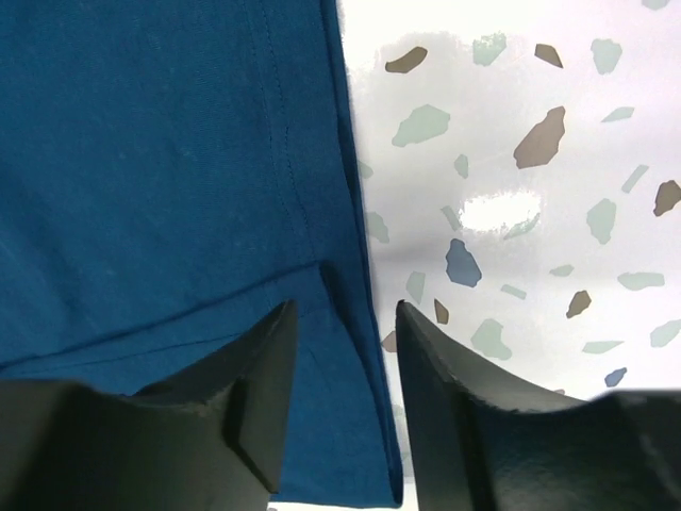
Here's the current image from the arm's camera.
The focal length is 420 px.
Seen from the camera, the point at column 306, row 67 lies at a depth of 5.6 in.
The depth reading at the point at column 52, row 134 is 6.5 in.
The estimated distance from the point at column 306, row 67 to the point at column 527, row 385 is 4.8 in.
